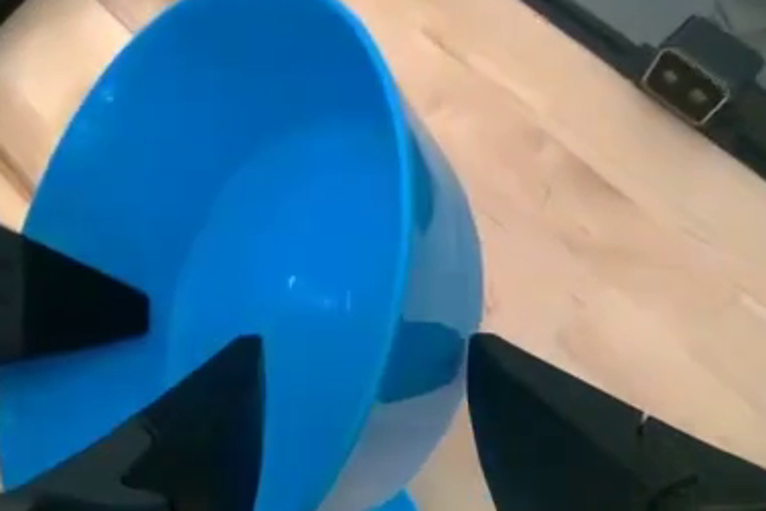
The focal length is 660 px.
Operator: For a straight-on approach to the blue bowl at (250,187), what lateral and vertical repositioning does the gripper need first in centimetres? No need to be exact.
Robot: 3 centimetres to the left and 1 centimetre up in the tool frame.
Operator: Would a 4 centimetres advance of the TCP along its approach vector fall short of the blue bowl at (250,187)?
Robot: Yep
